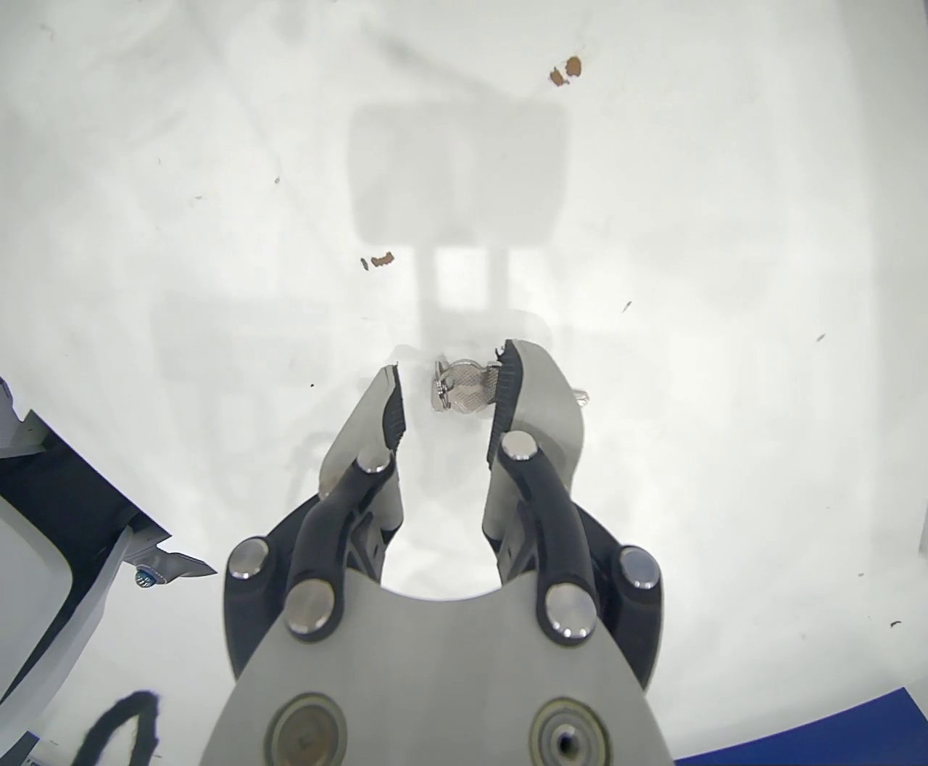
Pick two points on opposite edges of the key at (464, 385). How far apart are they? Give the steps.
True size ≈ 2.3 cm
Edge pixels: (462, 413), (467, 359)
Size in pixels = √((467 − 462)² + (413 − 359)²) = 54 px
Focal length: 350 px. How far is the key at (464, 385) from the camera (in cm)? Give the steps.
Depth = focal length × true size ÷ size in pixels = 350 × 2.3 ÷ 54 = 14.9 cm
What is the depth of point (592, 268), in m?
0.120
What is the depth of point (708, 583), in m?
0.185
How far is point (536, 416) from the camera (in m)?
0.095
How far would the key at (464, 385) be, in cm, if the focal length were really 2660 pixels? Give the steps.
Depth = focal length × true size ÷ size in pixels = 2660 × 2.3 ÷ 54 = 113.3 cm
